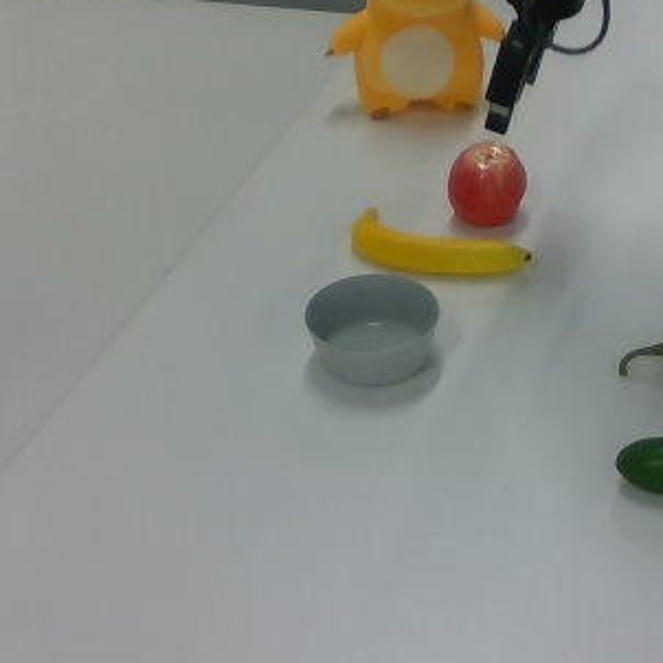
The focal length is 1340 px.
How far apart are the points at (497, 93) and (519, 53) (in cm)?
4.4
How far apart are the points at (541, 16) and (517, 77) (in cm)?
5.6
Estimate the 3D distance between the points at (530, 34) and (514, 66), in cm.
3.6
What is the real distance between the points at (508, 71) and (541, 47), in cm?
4.9
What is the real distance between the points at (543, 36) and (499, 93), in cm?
6.6
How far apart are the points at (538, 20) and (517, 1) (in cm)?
2.5
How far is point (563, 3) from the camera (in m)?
1.138
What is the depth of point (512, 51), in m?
1.142
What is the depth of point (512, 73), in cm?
115.2
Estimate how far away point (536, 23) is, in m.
1.151
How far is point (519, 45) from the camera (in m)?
1.141
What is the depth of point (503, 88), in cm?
118.0
